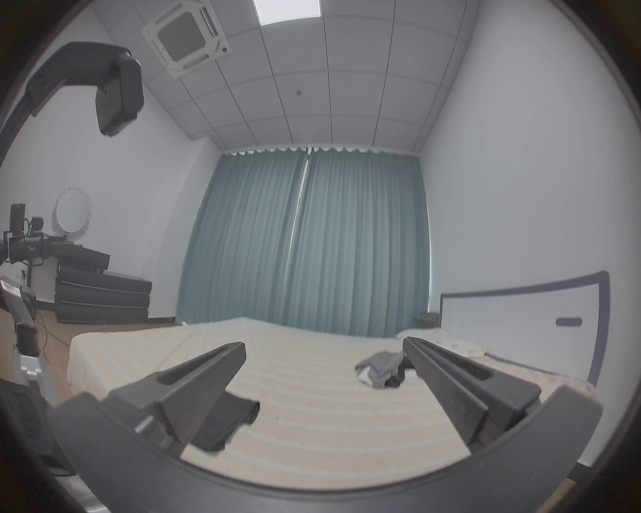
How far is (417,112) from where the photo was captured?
152.1 cm

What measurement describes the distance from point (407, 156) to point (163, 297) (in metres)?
4.023

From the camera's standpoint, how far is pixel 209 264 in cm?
212.0

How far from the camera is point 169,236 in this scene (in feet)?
6.108

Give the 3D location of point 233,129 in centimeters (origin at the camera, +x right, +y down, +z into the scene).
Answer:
(-130.7, -192.2, 206.8)

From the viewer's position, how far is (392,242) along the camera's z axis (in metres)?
1.943

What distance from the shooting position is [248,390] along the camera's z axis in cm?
45.4

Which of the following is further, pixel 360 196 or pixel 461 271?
pixel 360 196

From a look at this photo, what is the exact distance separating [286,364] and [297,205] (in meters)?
1.863

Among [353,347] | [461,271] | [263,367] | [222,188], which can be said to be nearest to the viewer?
[263,367]

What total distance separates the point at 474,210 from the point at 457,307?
2.665 feet

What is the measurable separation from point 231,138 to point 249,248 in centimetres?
187.6

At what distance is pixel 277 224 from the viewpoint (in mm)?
2128

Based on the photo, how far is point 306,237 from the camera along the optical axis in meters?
2.052

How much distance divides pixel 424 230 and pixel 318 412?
214.8cm

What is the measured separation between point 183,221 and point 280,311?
191.0 centimetres

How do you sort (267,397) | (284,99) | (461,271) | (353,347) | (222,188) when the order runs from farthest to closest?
(222,188)
(284,99)
(461,271)
(353,347)
(267,397)

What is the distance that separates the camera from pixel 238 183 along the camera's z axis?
2.391m

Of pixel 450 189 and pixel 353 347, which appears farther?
pixel 450 189

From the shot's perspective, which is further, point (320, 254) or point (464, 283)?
point (320, 254)

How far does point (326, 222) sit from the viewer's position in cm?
207.2

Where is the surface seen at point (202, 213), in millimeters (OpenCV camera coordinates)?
(-1855, -682, 2343)

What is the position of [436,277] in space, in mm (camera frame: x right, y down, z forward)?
(1270, 225, 1682)
